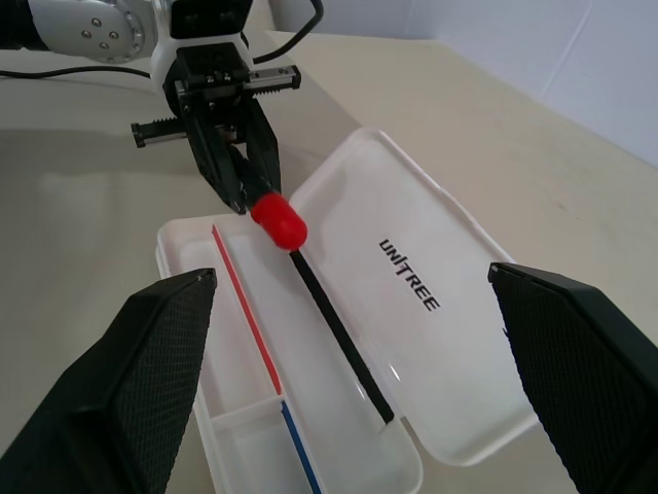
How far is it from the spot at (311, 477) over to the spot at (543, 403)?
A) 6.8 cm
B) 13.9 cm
B
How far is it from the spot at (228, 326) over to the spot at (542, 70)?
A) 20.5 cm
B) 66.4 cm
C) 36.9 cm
B
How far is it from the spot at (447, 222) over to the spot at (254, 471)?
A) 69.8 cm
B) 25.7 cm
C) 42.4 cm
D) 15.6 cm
D
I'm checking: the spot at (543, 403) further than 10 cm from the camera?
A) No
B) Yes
A
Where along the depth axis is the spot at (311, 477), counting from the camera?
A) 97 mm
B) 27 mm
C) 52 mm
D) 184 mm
D
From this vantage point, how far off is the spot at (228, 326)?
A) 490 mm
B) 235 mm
B
